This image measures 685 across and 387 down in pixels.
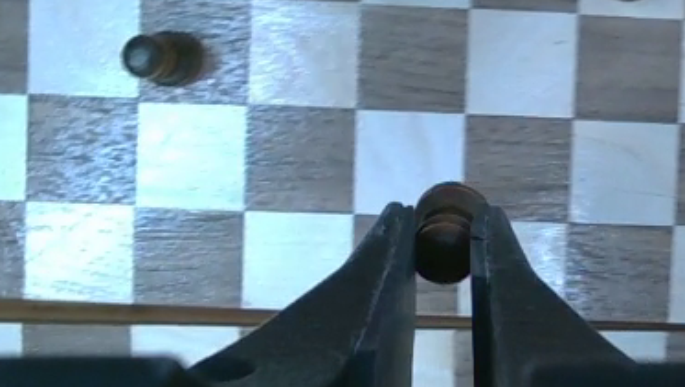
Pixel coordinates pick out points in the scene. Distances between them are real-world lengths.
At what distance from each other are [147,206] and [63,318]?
0.040 meters

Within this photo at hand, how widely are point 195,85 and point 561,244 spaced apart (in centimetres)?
11.3

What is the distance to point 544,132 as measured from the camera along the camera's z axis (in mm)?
218

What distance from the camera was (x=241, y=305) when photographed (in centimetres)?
23.6

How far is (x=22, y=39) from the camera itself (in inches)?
9.22

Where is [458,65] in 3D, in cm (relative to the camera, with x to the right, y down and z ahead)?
(3.3, -3.6, 21.9)

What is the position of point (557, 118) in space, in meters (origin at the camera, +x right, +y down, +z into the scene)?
(0.061, -0.021, 0.217)

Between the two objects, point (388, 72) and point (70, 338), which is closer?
point (388, 72)

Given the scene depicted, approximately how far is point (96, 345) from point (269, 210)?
2.48 inches

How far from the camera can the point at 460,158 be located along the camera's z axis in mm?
222

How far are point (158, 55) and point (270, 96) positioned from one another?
0.114ft

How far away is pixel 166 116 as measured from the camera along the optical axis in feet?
0.761

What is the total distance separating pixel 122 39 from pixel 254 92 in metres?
0.039

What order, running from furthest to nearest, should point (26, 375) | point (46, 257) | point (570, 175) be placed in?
point (46, 257) → point (570, 175) → point (26, 375)

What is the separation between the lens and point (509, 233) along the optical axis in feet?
0.412

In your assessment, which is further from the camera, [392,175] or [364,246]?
[392,175]

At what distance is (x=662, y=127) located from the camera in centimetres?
21.3

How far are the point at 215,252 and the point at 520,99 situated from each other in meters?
0.096

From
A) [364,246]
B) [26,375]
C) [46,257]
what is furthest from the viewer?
[46,257]

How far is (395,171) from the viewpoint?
0.739 ft

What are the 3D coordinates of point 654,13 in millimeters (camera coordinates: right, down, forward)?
(88, -51, 209)

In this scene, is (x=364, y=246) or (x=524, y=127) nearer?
(x=364, y=246)

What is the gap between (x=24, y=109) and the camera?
237mm
